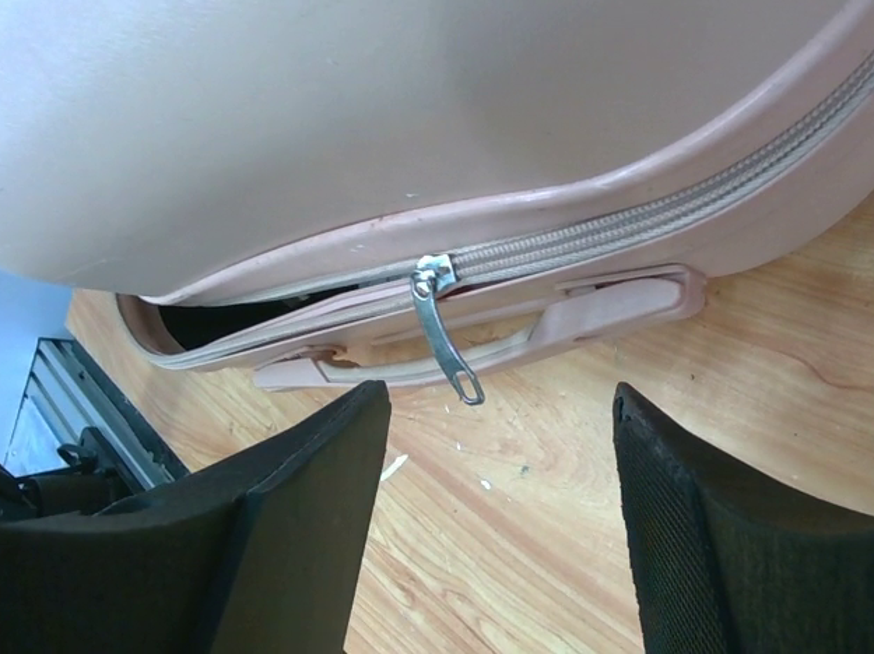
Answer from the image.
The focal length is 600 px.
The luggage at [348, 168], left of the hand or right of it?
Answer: left
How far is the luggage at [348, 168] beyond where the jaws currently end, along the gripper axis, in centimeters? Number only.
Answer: 4
